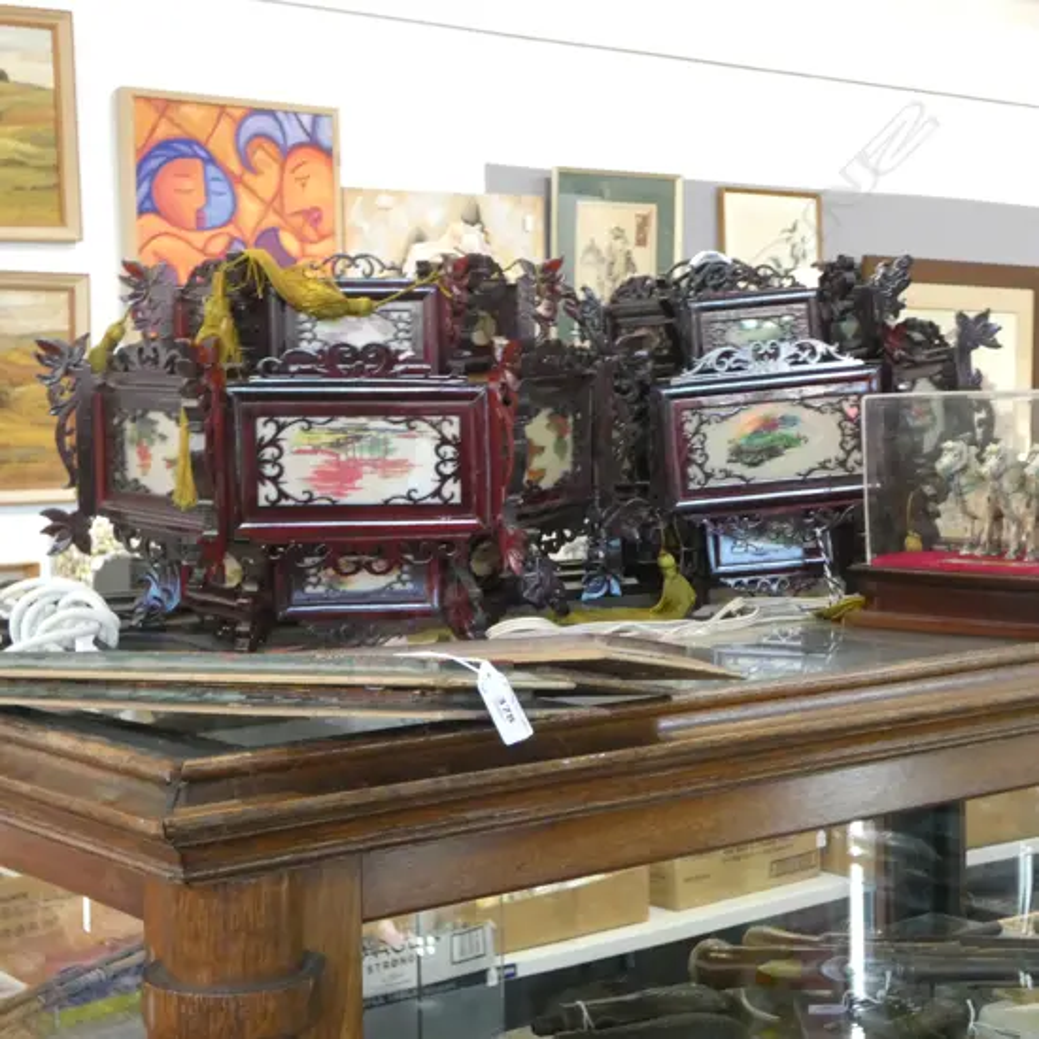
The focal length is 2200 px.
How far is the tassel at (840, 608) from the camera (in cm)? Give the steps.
Edge pixels: (817, 619), (862, 597)
Actual size ~ 3.7 cm
Size in pixels = sqrt((862 - 817)**2 + (619 - 597)**2) = 50 px
Depth = focal length * actual size / size in pixels = 2200 * 3.7 / 50 = 162.8 cm
